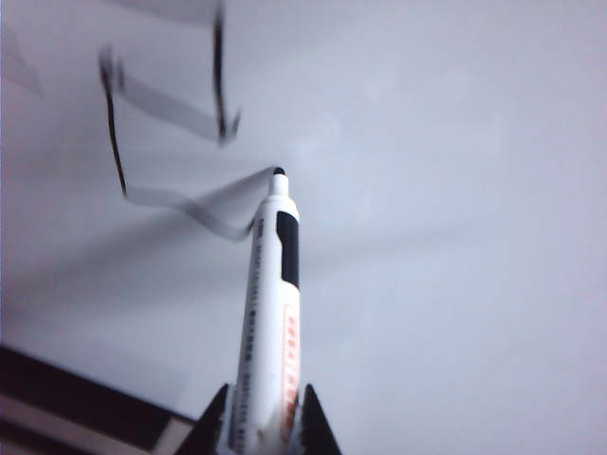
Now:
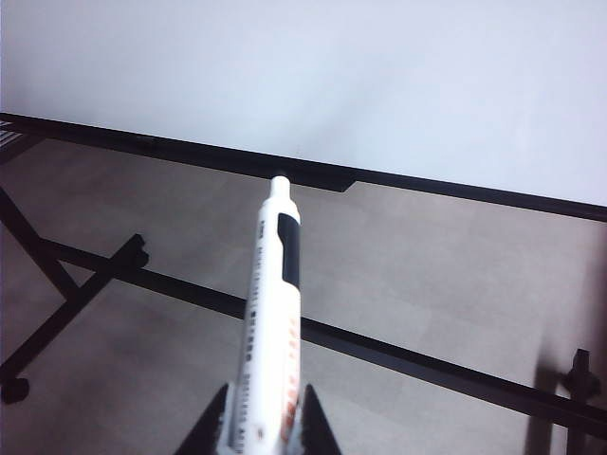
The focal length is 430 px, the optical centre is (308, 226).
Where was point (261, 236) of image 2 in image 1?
moved
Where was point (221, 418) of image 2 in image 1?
on the gripper
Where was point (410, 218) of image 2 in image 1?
hidden
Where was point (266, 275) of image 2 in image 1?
moved
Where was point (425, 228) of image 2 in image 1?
hidden
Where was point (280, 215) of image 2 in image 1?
moved
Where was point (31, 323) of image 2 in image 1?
out of view
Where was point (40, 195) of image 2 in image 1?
out of view
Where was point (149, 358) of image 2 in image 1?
out of view
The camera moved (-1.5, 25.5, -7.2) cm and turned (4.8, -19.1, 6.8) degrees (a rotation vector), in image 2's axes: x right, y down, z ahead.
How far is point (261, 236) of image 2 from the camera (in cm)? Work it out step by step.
In image 1: it moved, so can't triangulate
Depth ≈ 13.1 cm
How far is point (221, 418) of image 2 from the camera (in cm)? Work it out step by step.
In image 1: it moves with the camera, so can't triangulate
Depth ≈ 8.4 cm
